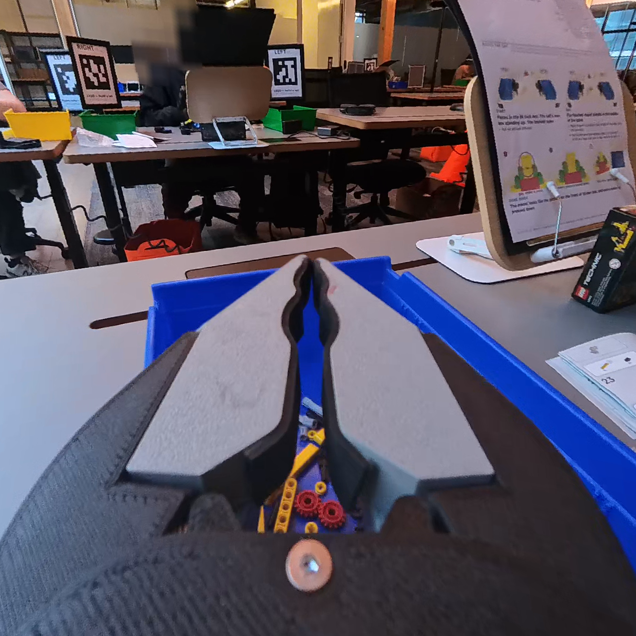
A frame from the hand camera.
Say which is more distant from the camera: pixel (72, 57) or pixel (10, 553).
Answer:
Pixel (72, 57)
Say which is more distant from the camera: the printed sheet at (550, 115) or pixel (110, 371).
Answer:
The printed sheet at (550, 115)
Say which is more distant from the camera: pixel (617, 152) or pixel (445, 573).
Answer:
Pixel (617, 152)
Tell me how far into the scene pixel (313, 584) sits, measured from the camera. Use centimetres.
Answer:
About 5 cm
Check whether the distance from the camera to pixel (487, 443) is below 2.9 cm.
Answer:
No
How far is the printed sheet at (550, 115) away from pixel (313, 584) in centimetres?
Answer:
About 59 cm
